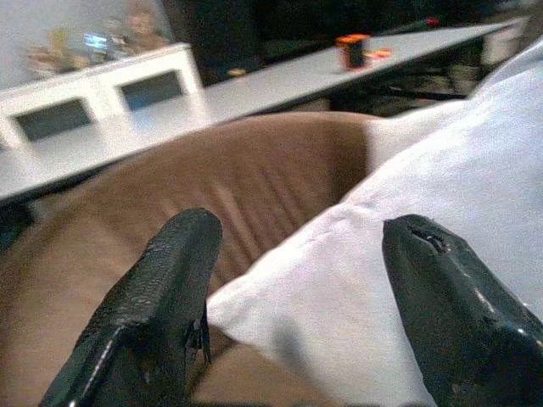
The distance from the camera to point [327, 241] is 18.6 centimeters.
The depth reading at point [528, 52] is 19.8 centimeters.
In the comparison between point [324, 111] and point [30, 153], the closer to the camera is point [324, 111].
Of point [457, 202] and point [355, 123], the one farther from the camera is point [355, 123].
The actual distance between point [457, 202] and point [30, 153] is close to 103.8 centimeters.
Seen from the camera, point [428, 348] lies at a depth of 7.7 centimeters.
